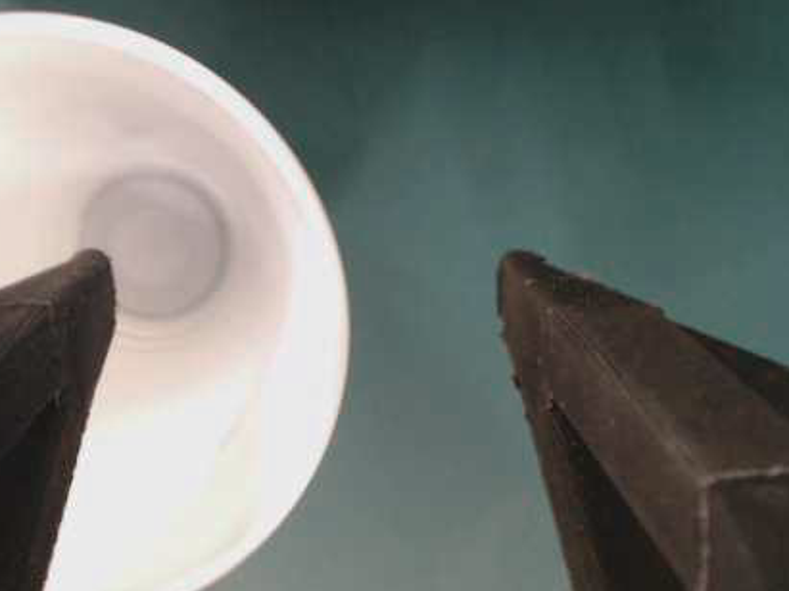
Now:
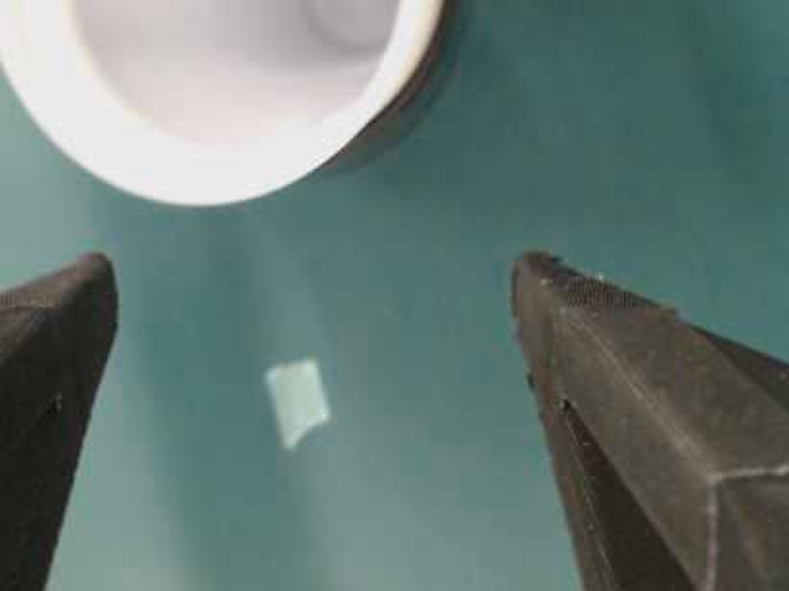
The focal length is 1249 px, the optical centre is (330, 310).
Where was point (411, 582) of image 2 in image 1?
hidden
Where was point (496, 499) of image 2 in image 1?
[361, 349]
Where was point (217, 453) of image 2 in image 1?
hidden
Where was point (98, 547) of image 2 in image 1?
out of view
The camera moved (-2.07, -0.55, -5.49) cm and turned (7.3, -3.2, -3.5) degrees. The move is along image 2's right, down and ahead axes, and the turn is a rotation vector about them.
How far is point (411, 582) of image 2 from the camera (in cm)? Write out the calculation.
In image 1: hidden, so can't triangulate
Depth by eye ≈ 29.5 cm
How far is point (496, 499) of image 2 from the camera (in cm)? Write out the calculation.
In image 1: (361, 349)
Lens distortion: small
With the camera's turn undone = (361, 349) rotated by (-7.3, 3.2, 3.5) degrees = (424, 514)
Shift in x = 424 - 496 = -72 px
Pixels from centre = 424 - 330 = 94 px
Depth = (focal length · move right - pixels from centre · move ahead) / shift = (1249 · (-2.07) - 94 · (-5.49)) / (-72) = (-2585.43 - (-516.06)) / (-72) = -2069.37 / (-72) = 28.7 cm
